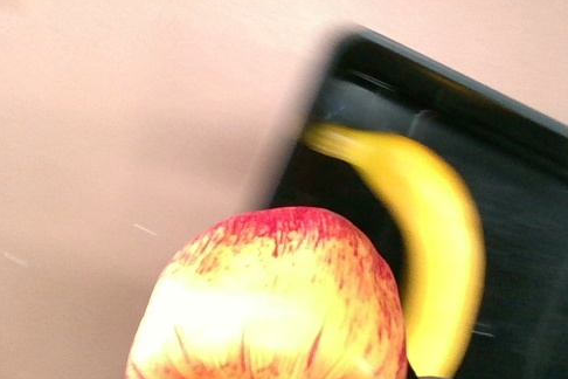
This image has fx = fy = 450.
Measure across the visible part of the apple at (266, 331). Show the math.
Actual size ≈ 5.8 cm
Endpoints: (137, 331), (403, 331)
Apparent size = 403 - 137 = 266 px
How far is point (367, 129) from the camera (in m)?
0.268
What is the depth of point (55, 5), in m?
0.261
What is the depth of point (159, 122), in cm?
27.2
